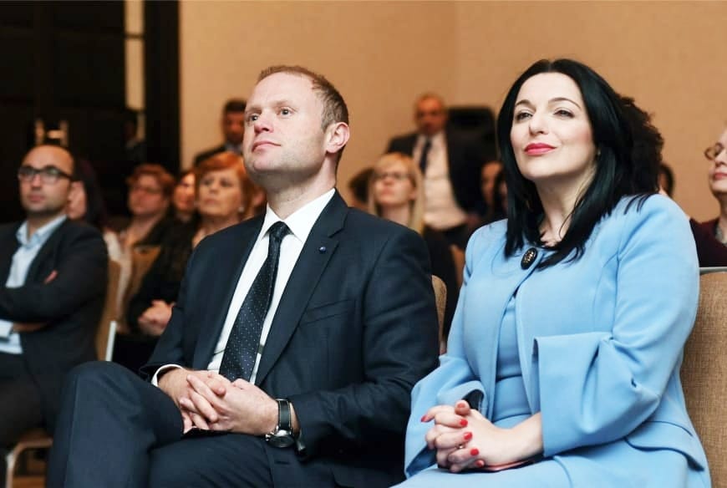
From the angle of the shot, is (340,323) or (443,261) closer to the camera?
(340,323)

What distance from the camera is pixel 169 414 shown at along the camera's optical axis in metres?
2.40

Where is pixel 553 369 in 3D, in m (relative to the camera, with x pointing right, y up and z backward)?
(0.34, -0.23, -2.02)

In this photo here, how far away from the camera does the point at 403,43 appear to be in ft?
27.3

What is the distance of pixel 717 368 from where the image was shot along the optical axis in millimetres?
2229

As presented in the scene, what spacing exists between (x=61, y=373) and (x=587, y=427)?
7.47 ft

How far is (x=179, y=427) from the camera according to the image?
244 centimetres

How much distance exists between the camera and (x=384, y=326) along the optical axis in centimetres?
249

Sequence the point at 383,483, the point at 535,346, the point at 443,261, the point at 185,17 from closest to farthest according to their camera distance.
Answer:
the point at 535,346 → the point at 383,483 → the point at 443,261 → the point at 185,17

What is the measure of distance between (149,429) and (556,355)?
0.86 metres

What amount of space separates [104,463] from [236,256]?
2.45ft

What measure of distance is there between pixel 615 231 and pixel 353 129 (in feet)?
19.6

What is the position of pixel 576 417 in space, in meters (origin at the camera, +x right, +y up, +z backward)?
(0.37, -0.31, -1.98)

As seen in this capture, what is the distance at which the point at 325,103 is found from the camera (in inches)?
111

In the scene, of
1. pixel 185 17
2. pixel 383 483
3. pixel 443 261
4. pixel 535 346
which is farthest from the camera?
pixel 185 17

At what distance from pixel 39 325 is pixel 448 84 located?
5188 mm

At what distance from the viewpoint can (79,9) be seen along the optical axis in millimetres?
7250

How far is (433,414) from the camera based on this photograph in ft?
7.02

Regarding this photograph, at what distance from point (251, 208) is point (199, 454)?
8.76ft

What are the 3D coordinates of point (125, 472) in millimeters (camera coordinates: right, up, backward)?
(-466, -448, -2205)

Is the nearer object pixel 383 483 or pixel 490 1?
pixel 383 483

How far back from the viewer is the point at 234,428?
2.38 metres
